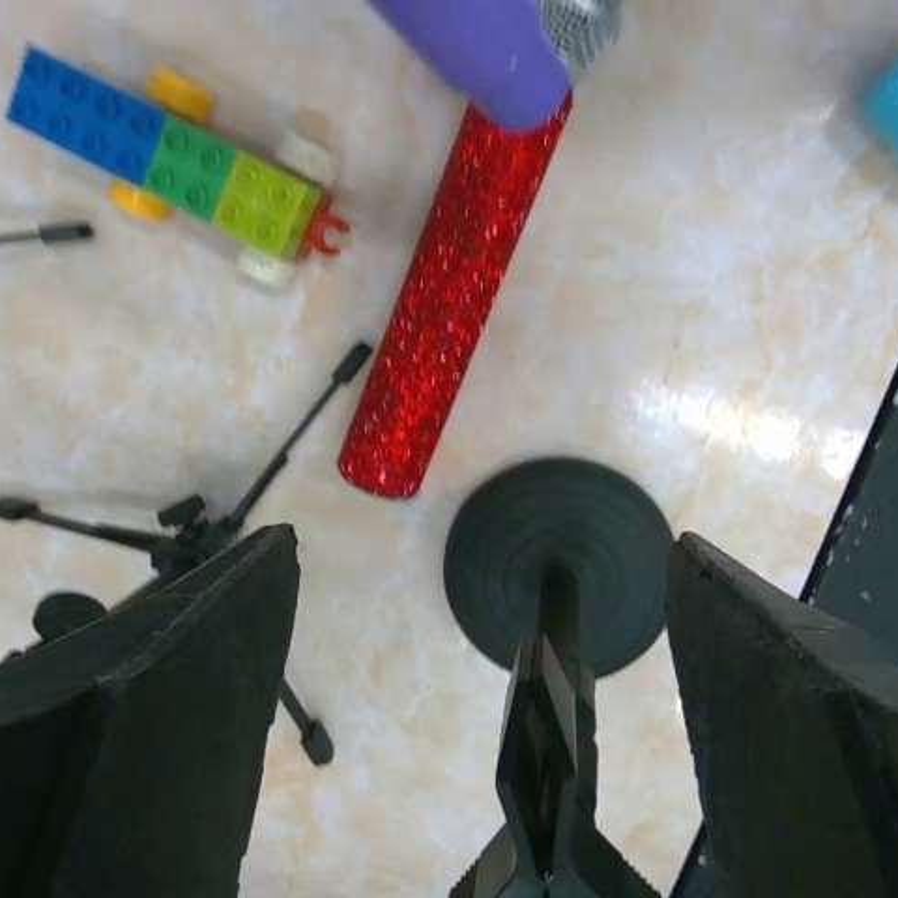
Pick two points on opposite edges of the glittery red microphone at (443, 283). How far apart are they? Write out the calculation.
Actual size ≈ 3.7 cm
Endpoints: (409, 270), (492, 303)
Size in the image = √((492 - 409)² + (303 - 270)²) = 89 px
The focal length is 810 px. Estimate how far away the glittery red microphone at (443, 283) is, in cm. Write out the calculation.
Depth = focal length × actual size / size in the image = 810 × 3.7 / 89 = 33.7 cm
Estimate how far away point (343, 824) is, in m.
0.43
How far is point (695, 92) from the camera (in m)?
0.34
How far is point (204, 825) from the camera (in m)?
0.10
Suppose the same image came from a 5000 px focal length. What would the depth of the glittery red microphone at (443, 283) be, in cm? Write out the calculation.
Depth = focal length × actual size / size in the image = 5000 × 3.7 / 89 = 207.9 cm
